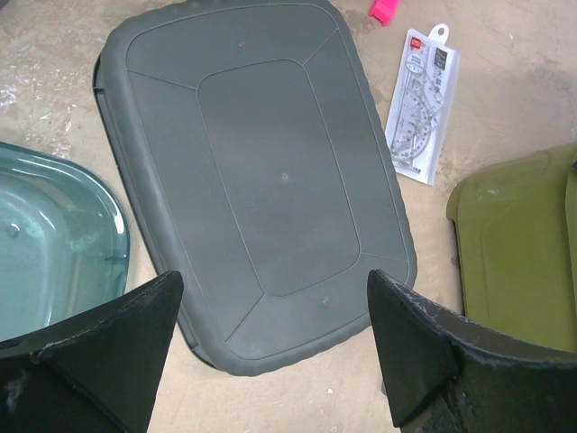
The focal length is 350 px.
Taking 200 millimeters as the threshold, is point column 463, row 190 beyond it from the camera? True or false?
true
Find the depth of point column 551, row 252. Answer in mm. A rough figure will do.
300
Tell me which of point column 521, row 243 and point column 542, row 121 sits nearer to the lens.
point column 521, row 243
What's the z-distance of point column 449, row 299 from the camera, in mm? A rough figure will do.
439
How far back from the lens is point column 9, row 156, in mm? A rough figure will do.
291
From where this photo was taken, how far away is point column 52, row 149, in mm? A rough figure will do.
303
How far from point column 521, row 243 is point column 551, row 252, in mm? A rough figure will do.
31
